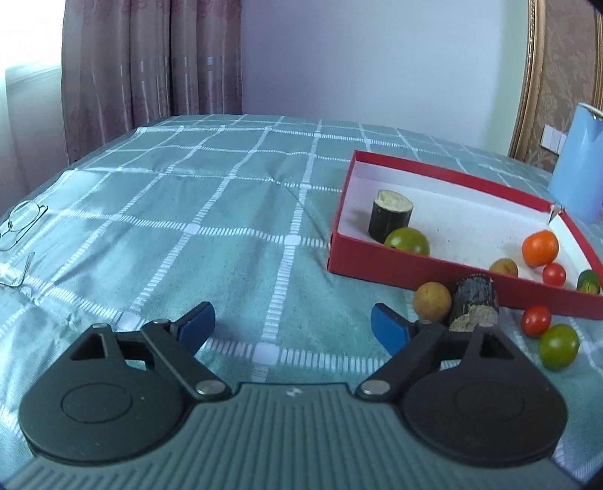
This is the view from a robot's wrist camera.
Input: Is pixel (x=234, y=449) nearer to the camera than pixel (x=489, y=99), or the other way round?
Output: Pixel (x=234, y=449)
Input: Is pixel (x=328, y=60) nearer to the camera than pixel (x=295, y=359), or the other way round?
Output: Pixel (x=295, y=359)
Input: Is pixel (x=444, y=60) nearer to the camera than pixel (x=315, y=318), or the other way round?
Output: Pixel (x=315, y=318)
